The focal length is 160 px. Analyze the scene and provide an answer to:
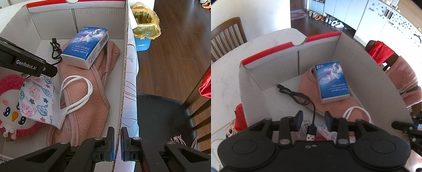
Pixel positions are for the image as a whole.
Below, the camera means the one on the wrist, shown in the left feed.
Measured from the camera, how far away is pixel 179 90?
106.5cm

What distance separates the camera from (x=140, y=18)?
46.65 inches

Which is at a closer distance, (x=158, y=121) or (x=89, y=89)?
(x=89, y=89)

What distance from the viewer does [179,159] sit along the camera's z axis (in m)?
0.060

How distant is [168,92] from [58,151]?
1.104m

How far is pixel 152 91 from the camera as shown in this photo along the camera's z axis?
1.085 meters

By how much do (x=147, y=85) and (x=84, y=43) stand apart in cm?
94.0

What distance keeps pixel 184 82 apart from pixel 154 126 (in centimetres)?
70.0

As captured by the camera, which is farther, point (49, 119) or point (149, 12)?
point (149, 12)

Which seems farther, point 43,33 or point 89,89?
point 43,33

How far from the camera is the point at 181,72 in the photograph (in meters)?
1.149

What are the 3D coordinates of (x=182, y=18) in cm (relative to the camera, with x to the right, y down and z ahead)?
(88.3, -80.1, 155.6)

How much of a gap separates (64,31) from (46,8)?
2.66 inches

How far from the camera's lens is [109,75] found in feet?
0.883

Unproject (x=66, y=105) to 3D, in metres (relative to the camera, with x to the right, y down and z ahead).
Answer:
(-0.051, 0.026, 0.203)

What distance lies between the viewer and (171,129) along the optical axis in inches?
21.66

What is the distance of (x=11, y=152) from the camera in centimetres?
21.1
